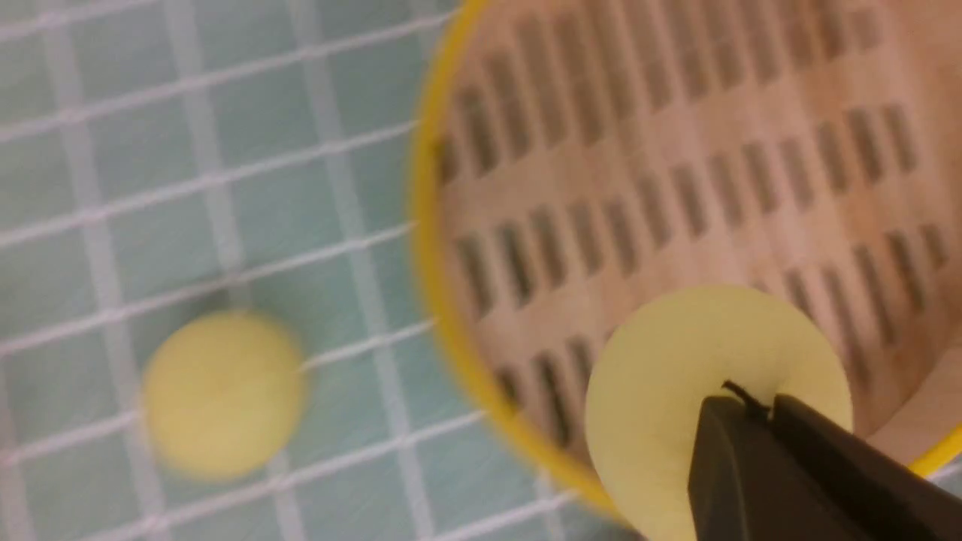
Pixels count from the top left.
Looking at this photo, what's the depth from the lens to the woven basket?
25.1 centimeters
